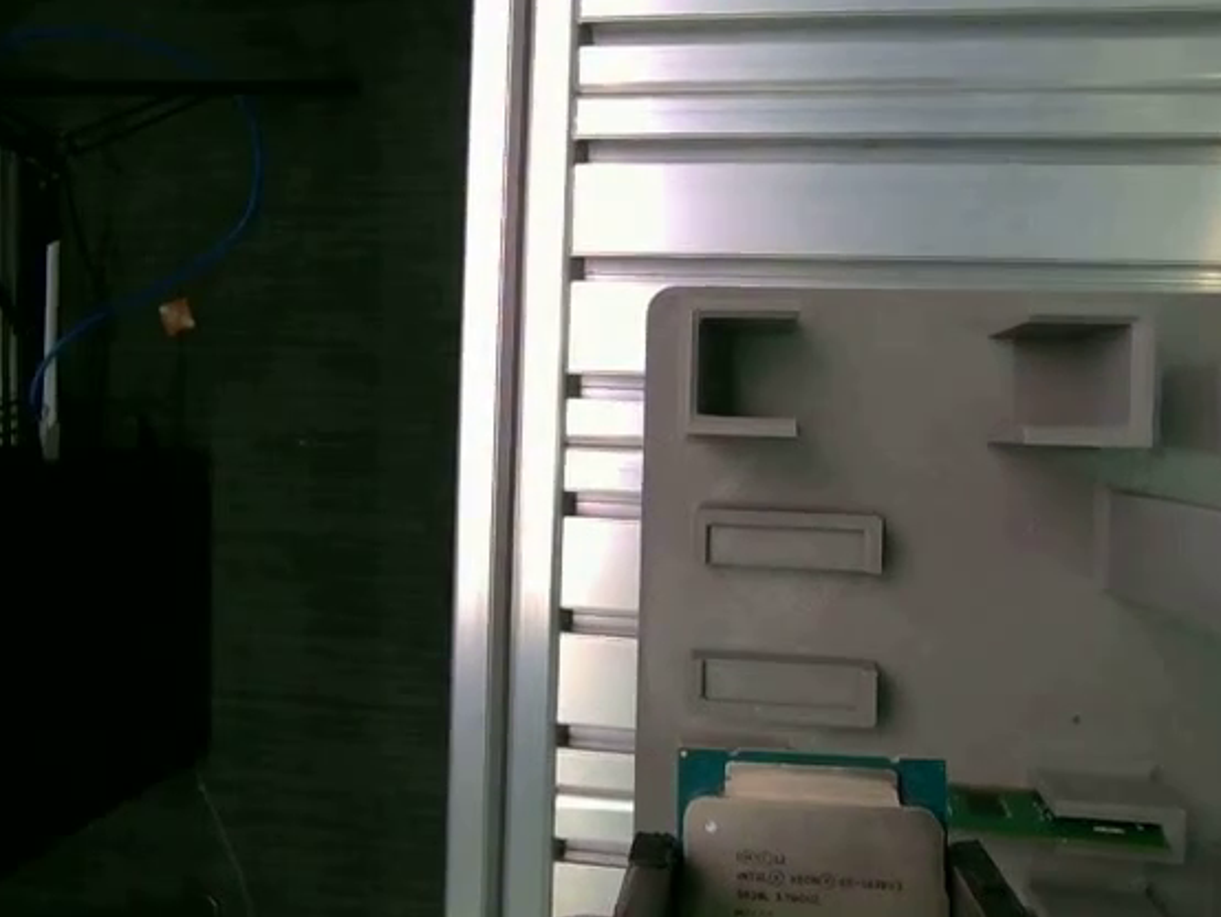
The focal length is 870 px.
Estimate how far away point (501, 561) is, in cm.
29.9
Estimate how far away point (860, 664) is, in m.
0.271
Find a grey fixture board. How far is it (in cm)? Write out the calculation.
Pixel: (1014, 671)
Opposite edges: (988, 783), (998, 294)
Size in pixels = sqrt((998 - 988)^2 + (783 - 294)^2) = 489 px
Actual size: about 15.3 cm
Depth = focal length * actual size / size in pixels = 870 * 15.3 / 489 = 27.2 cm
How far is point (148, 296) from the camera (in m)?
1.173
